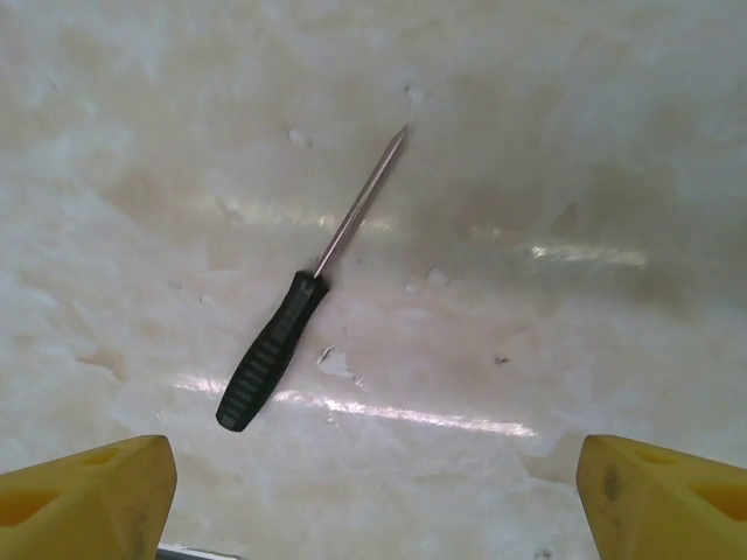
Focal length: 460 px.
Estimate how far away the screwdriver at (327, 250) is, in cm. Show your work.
True span ≈ 13.8 cm
Edge pixels: (227, 429), (389, 141)
Span in pixels = √((389 − 227)² + (429 − 141)²) = 330 px
Distance from the camera = focal length × true span / span in pixels = 460 × 13.8 / 330 = 19.2 cm
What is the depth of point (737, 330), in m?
0.18
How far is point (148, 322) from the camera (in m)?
0.21
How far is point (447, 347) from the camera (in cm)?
19.2
